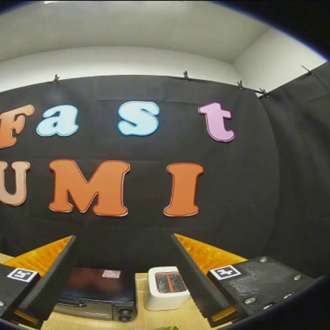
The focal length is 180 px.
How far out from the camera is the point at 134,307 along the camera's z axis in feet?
1.143

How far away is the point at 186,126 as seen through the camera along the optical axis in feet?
2.922

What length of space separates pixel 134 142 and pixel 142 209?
359mm

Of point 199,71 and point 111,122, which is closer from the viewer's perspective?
point 111,122

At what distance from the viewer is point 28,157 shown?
725 millimetres

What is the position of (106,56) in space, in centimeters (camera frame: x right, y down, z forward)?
(-50.4, -129.5, 144.4)

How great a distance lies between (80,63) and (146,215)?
1.689m

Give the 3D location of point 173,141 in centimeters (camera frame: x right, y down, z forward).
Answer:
(4.4, -12.8, 86.1)

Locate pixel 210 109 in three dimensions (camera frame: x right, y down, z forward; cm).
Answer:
(26.8, -35.2, 94.1)

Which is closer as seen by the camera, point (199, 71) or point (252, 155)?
point (252, 155)

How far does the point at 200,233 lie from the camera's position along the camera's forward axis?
819 mm

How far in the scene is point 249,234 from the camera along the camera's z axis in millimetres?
870

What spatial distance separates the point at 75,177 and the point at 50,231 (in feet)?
1.153

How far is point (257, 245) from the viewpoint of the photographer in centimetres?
87.1

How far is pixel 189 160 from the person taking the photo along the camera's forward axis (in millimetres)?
863

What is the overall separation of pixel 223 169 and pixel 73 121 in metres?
0.811

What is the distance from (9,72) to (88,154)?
67.88 inches

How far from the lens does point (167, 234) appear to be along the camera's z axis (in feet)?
2.592

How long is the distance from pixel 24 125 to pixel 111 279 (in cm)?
97.6

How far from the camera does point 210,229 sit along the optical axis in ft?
2.724
